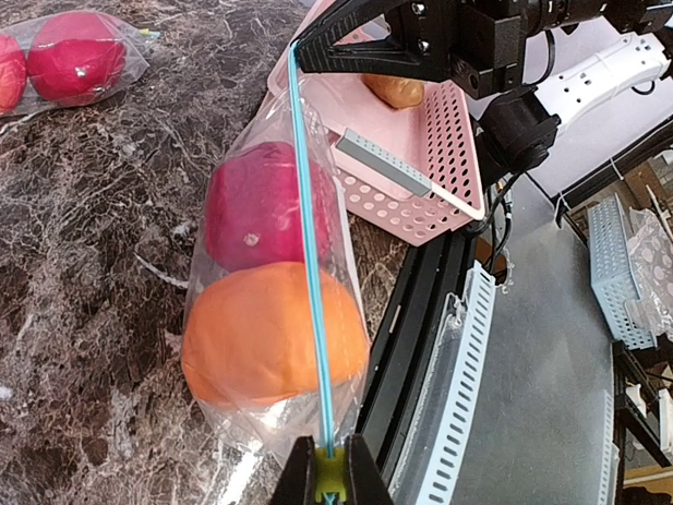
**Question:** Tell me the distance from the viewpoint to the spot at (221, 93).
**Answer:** About 32.6 centimeters from the camera.

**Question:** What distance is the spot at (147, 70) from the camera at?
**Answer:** Approximately 29.0 centimeters.

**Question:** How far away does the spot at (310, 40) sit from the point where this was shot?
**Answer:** The camera is 15.7 centimeters from the spot at (310, 40).

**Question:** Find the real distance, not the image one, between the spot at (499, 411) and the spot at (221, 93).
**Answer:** 41.4 centimeters

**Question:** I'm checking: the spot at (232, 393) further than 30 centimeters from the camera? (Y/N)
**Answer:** N

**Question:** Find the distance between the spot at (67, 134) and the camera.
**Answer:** About 22.3 centimeters.

